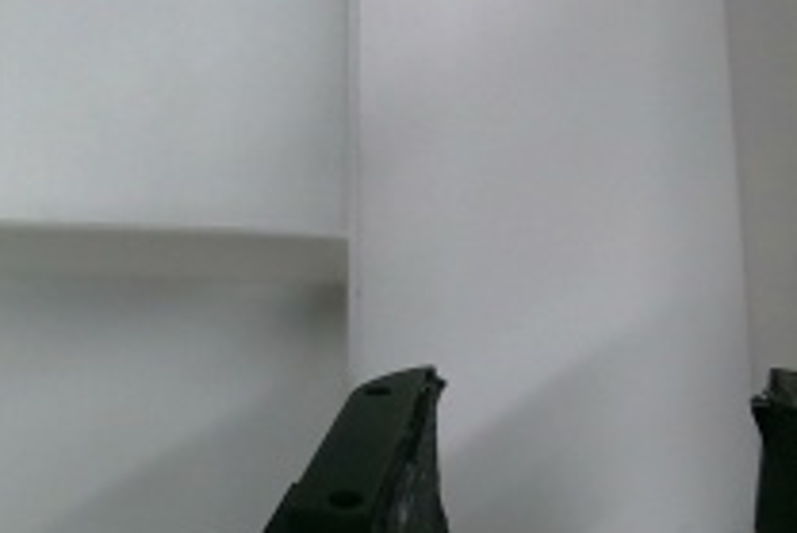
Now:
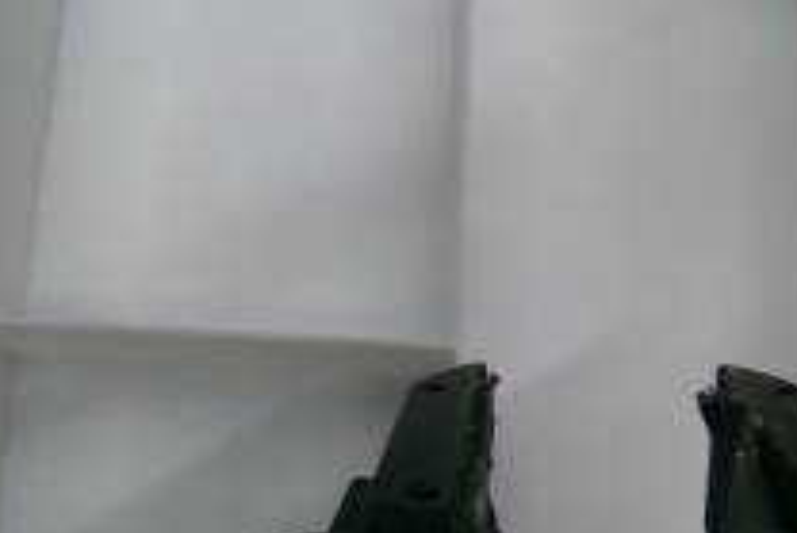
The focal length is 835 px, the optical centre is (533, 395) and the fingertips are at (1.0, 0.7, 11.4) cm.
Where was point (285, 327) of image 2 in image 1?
[172, 230]
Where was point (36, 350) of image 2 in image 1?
out of view
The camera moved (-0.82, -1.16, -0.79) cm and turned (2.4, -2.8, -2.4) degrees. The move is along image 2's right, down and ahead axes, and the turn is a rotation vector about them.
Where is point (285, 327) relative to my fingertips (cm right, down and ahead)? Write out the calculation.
In image 1: (172, 230)
Lens distortion: small
Without the rotation = (172, 230) rotated by (-2.4, 2.8, 2.4) degrees = (228, 255)
Disparity in y = 255 - 327 = -72 px
Pixels from centre = 255 - 395 = -140 px
Depth = (focal length * move down - pixels from centre * move ahead) / disparity = (835 * (-1.16) - (-140) * (-0.79)) / (-72) = (-968.6 - 110.6) / (-72) = -1079.2 / (-72) = 15.0 cm
Right of the camera = (x - centre x) * depth / focal length = (285 - 533) * 15.0 / 835 = -4.5 cm
Down from the camera = (y - centre y) * depth / focal length = (327 - 395) * 15.0 / 835 = -1.2 cm
From the fingertips = (right, down, depth) - fingertips = (-4.5, -1.2, 15.0) - (1.0, 0.7, 11.4) = (-5.5, -1.9, 3.6) cm
Between the fingers? no
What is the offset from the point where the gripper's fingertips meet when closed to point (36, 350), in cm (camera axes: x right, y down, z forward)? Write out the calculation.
In image 1: out of view, so can't triangulate
Depth by eye: about 13.9 cm
Right of the camera = (x - centre x) * depth / focal length = (36 - 533) * 13.9 / 835 = -8.3 cm
Down from the camera = (y - centre y) * depth / focal length = (350 - 395) * 13.9 / 835 = -0.7 cm
From the fingertips = (right, down, depth) - fingertips = (-8.3, -0.7, 13.9) - (1.0, 0.7, 11.4) = (-9.3, -1.4, 2.5) cm
Between the fingers? no
